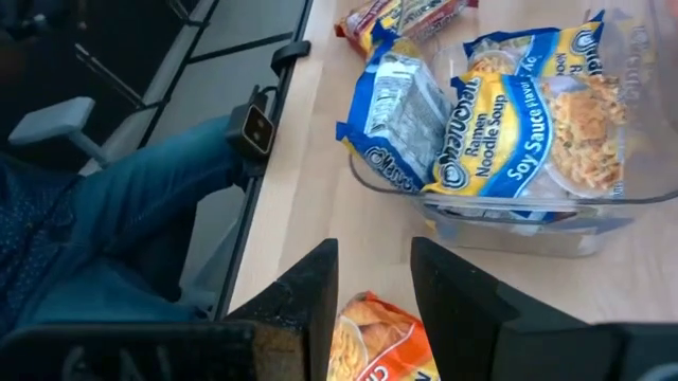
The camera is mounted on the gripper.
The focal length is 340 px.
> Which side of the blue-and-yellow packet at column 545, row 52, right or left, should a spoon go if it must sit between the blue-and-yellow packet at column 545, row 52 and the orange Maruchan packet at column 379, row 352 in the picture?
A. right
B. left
B. left
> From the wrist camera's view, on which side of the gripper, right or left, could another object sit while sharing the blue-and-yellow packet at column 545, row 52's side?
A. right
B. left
A. right
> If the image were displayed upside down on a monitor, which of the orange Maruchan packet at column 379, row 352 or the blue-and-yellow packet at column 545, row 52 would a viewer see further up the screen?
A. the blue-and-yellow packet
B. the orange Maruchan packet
B. the orange Maruchan packet
